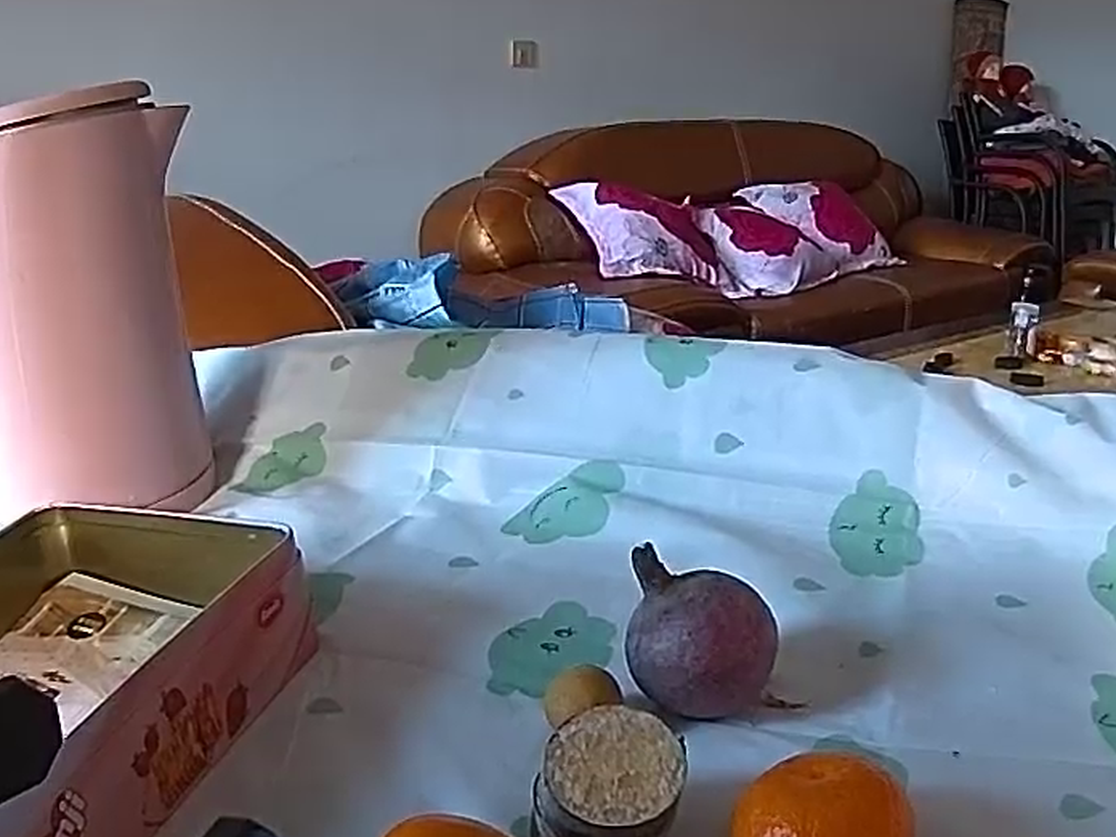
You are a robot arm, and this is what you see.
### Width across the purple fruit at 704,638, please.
49 mm.

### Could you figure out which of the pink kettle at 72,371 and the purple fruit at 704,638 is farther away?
The pink kettle.

